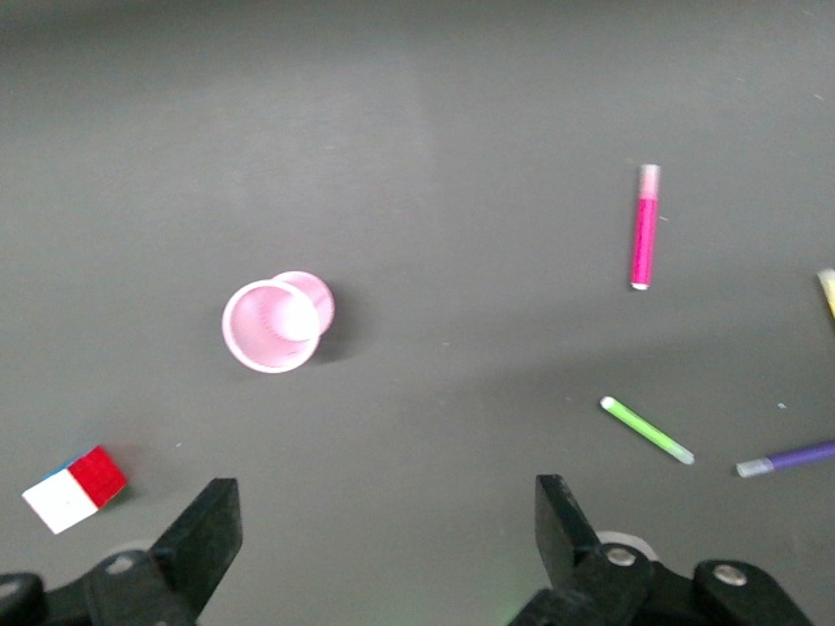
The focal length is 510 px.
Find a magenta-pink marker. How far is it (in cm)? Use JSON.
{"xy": [650, 172], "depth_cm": 53.8}
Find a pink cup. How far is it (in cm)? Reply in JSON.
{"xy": [277, 318], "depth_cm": 56.5}
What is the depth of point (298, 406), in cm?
59.8
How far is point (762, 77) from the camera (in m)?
0.520
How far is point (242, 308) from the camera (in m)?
0.503
